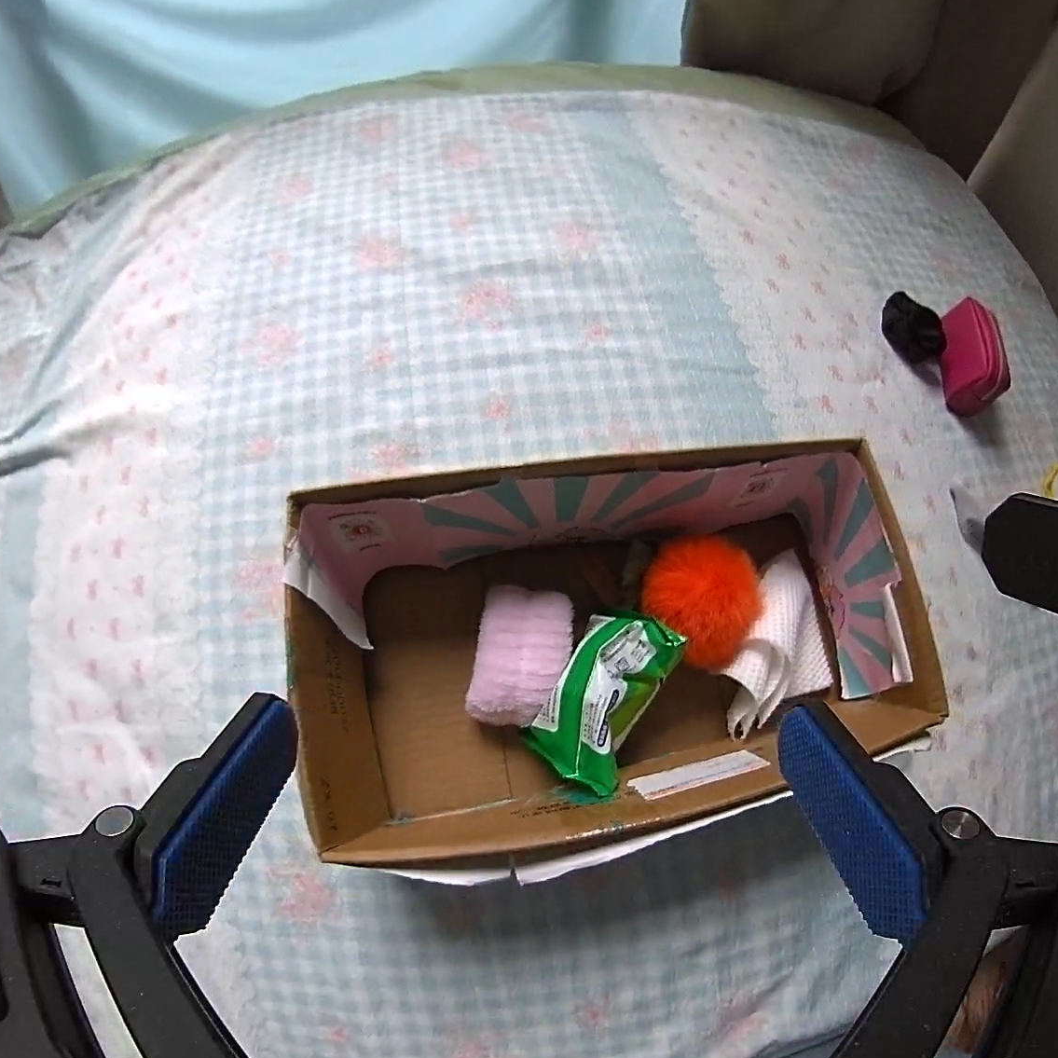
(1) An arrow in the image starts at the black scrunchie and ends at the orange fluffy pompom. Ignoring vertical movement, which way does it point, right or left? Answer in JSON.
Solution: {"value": "left"}
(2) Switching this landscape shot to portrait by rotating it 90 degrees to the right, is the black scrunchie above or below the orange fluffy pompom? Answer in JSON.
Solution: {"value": "below"}
